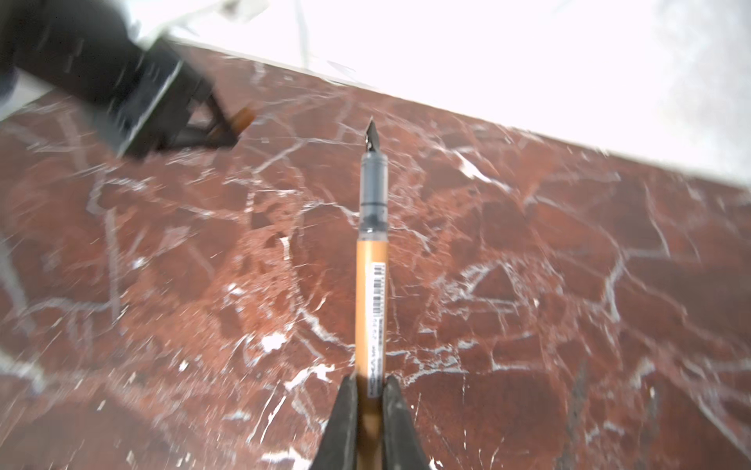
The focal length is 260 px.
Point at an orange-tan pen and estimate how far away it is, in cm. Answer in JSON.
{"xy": [374, 167], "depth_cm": 9.4}
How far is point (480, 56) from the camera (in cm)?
36.7
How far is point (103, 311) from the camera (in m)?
0.257
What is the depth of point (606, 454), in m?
0.201
